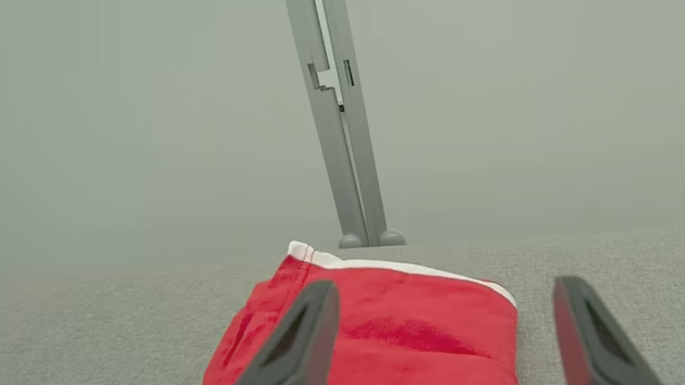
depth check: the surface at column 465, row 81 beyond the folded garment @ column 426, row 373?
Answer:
yes
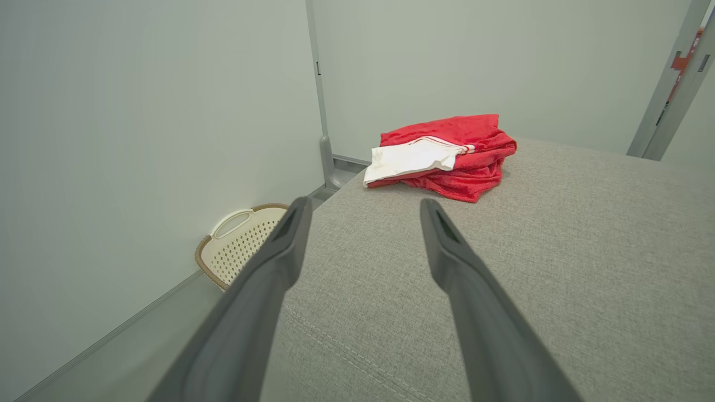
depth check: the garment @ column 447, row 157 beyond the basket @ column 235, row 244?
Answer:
no
